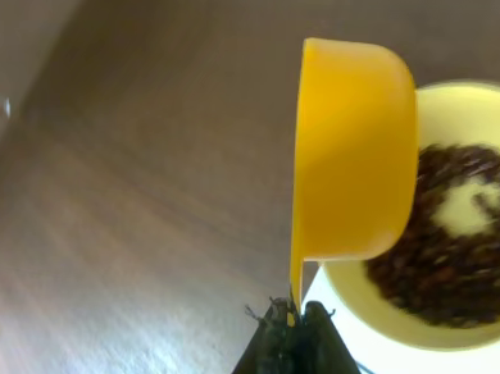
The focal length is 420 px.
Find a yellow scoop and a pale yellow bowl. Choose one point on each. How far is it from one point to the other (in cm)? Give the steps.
Yellow scoop: at (355, 135), depth ≈ 10.8 cm
Pale yellow bowl: at (473, 112), depth ≈ 19.4 cm
Offset across the image ≈ 6.9 cm
Depth offset = 19.4 − 10.8 = 8.6 cm
Total distance = √(offset across the image² + depth offset²) = √(6.9² + 8.6²) = 11.0 cm
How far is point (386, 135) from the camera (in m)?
0.110
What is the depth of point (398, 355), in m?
0.224
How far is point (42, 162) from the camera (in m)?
0.613
